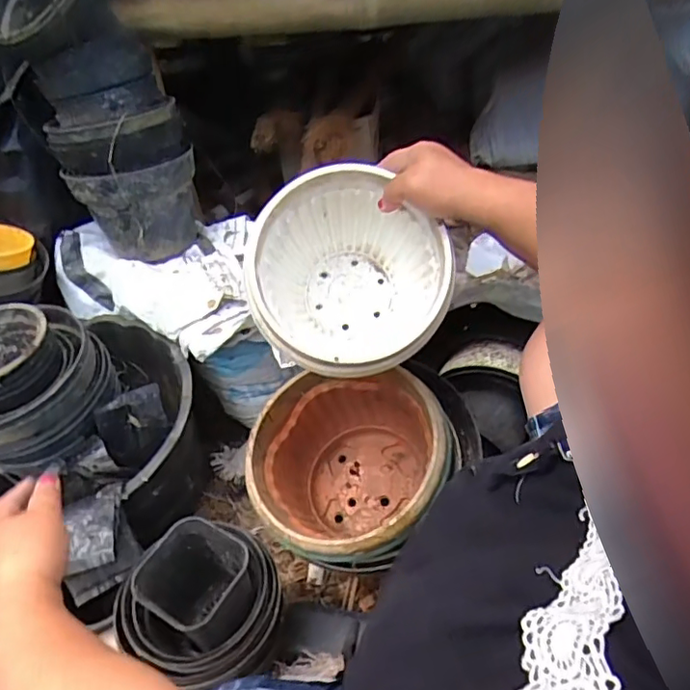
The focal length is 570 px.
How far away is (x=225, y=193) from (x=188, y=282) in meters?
0.623

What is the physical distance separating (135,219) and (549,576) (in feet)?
2.368

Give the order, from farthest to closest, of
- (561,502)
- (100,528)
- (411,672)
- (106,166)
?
(106,166) → (100,528) → (561,502) → (411,672)

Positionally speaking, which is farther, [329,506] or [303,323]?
[329,506]

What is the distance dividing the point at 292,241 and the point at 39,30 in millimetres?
354

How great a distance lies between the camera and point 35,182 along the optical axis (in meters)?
0.816

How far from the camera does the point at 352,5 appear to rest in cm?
74.2

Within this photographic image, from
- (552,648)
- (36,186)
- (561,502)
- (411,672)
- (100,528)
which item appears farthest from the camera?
(36,186)

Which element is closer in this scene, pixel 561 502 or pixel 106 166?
pixel 561 502

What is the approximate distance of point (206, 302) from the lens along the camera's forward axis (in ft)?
2.597

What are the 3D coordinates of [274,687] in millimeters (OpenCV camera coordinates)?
(-50, 242, 402)

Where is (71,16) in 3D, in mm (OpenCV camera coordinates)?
(-298, -357, 621)

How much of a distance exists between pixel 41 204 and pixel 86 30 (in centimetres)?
29.4

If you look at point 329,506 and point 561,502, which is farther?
point 329,506

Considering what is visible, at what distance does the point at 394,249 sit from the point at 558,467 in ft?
1.276

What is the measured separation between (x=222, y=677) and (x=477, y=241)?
822 mm

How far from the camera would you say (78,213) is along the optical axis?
0.861m

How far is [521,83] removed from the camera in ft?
4.420

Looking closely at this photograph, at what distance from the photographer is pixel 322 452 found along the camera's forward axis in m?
0.804

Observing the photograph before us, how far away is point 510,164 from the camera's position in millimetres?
1388

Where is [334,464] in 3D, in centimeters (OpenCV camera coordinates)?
(-1.5, 17.1, 82.2)

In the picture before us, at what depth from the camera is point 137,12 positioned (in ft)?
2.475

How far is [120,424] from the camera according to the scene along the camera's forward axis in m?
0.701
